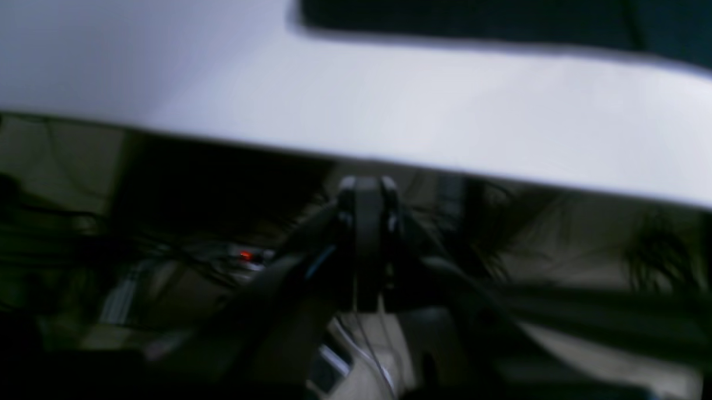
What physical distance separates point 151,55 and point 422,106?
0.162 m

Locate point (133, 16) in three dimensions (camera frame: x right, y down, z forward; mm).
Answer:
(-131, -109, 189)

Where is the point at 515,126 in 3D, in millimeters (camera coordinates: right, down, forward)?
(100, -46, 195)

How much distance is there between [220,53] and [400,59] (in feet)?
0.355

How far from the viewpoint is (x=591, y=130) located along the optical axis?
19.8 cm

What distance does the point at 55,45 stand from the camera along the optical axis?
0.600ft

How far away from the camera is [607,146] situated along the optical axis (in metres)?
0.197

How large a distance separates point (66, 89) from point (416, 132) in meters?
0.202

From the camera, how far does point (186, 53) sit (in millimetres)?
188

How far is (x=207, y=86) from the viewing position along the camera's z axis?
0.613 ft

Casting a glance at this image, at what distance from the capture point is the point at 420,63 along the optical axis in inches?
7.77

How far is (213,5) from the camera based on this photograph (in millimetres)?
195

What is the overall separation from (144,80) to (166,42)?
26 mm

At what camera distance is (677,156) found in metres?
0.198

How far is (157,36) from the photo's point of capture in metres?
0.188

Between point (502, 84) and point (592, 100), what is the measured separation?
0.061 meters

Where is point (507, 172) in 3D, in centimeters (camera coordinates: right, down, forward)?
(9.3, -1.7, 19.1)

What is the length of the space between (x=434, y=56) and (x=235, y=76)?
0.399 ft
